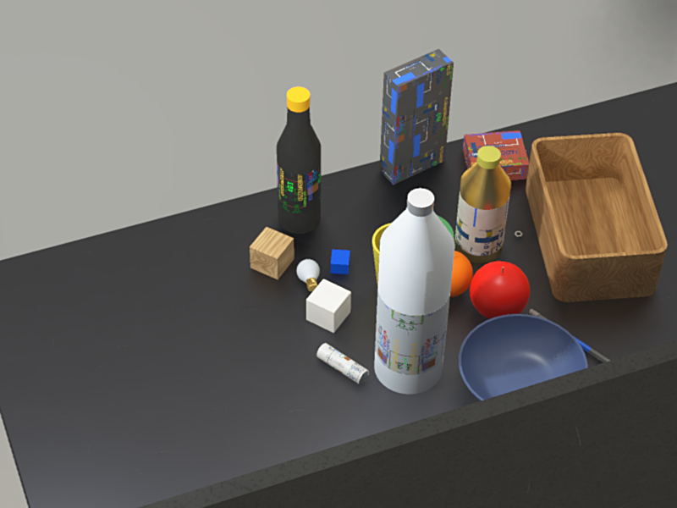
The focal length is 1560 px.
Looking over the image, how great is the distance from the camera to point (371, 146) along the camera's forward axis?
316.3 centimetres

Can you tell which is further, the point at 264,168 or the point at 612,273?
the point at 264,168

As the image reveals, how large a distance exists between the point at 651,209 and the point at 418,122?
0.341 metres

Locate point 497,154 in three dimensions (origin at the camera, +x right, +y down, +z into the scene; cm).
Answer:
(20.6, -12.9, 202.3)

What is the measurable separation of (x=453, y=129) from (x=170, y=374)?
4.431 feet

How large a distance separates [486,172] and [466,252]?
142 millimetres

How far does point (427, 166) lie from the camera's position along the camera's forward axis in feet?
7.378

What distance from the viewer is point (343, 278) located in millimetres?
2109

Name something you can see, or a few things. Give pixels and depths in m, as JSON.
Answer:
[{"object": "bulb", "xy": [309, 273], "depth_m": 2.081}, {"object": "box", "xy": [415, 115], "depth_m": 2.155}]

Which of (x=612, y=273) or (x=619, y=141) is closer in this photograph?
(x=612, y=273)

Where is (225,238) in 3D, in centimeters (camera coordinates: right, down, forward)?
(-15.6, -2.2, 215.6)

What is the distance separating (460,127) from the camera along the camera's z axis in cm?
320.6

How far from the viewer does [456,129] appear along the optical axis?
3200mm

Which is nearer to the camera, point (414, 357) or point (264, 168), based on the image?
point (414, 357)

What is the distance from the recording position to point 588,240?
2157mm

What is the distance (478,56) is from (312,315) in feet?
4.750

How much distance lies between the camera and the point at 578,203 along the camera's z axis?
2.206m

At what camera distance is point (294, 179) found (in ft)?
6.846
